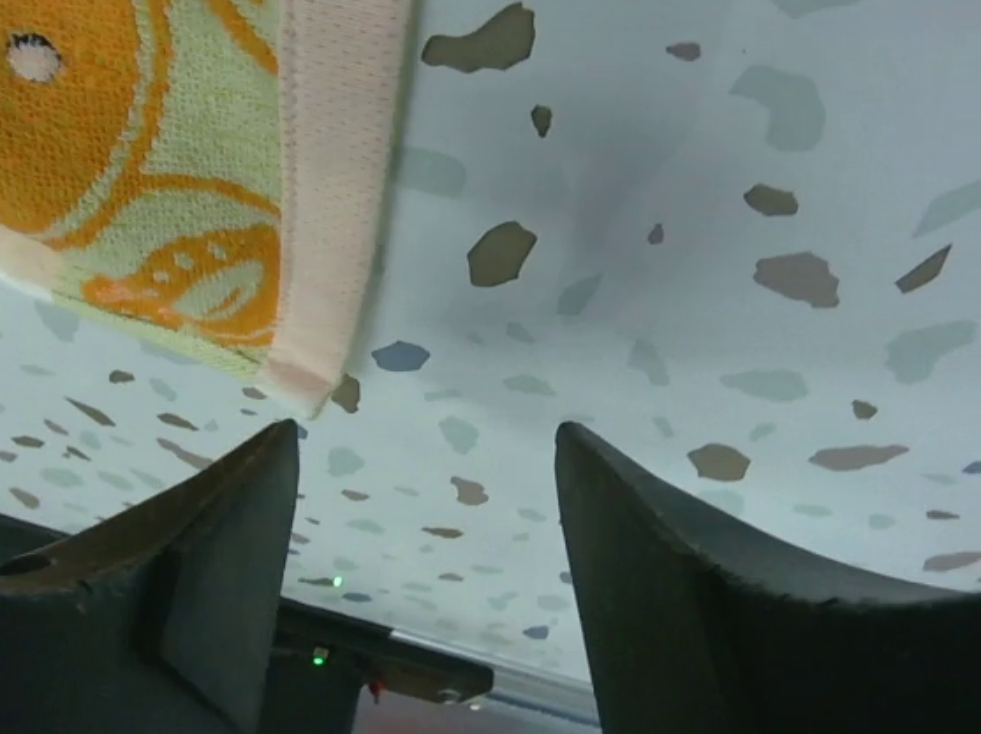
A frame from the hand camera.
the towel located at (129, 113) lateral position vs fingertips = Left: 5.5 cm.
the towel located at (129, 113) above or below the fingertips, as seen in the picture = Above.
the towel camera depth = 12.8 cm.
